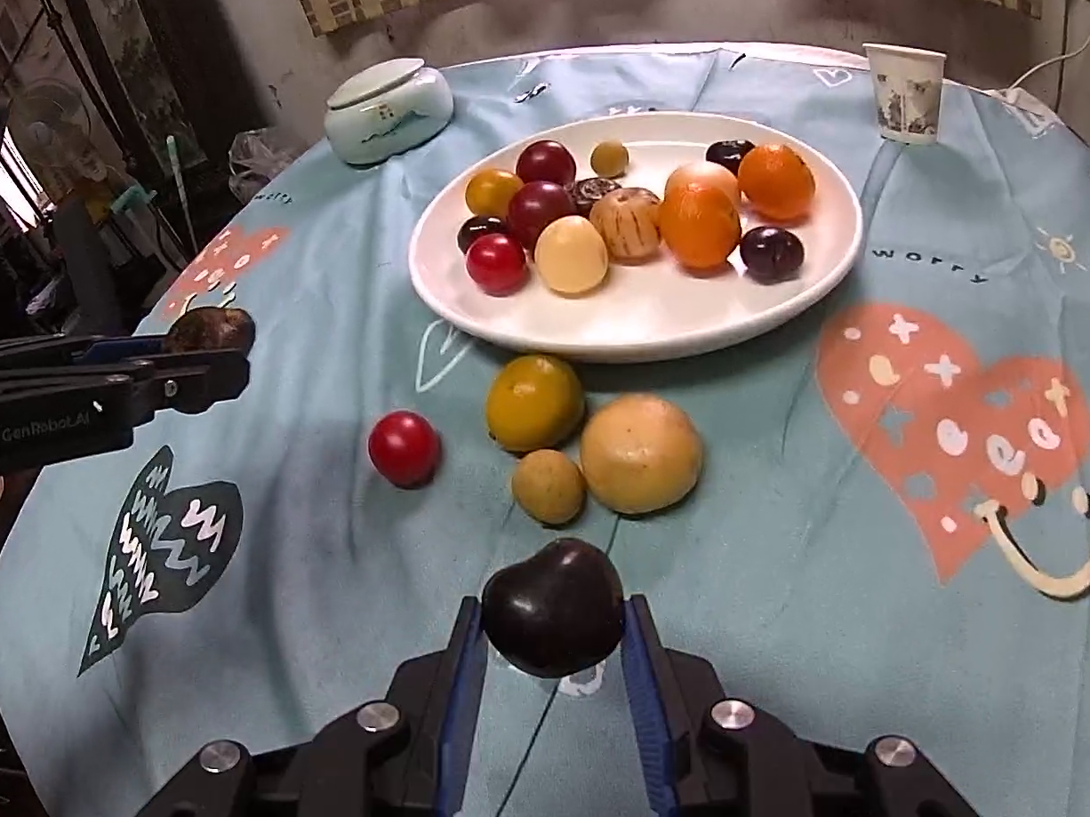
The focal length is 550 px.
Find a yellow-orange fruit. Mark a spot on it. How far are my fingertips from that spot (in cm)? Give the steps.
Where the fingertips would meet: at (562, 625), depth ≈ 12.9 cm
Yellow-orange fruit: at (532, 401), depth ≈ 21.3 cm
Forward = object depth - fingertip depth = 21.3 - 12.9 = 8.4 cm
Right of the fingertips ≈ -1.1 cm
Down from the fingertips ≈ -6.5 cm
Total distance = sqrt(forward^2 + right^2 + down^2) = sqrt(8.4^2 + (-1.1)^2 + (-6.5)^2) = 10.7 cm
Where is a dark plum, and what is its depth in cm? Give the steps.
Pixel: (552, 620)
Opposite edges: (494, 647), (619, 578)
Apparent span = sqrt((619 - 494)^2 + (647 - 578)^2) = 143 px
Actual span ≈ 3.1 cm
Distance = focal length * actual span / apparent span = 550 * 3.1 / 143 = 11.9 cm
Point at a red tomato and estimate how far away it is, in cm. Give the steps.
Pixel: (405, 446)
Opposite edges: (372, 428), (436, 469)
Apparent span = sqrt((436 - 372)^2 + (469 - 428)^2) = 76 px
Actual span ≈ 3.4 cm
Distance = focal length * actual span / apparent span = 550 * 3.4 / 76 = 24.6 cm
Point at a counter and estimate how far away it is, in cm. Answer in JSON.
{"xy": [875, 694], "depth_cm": 15.1}
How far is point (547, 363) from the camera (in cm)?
21.6
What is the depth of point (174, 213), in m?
1.372
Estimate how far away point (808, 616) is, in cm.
17.2
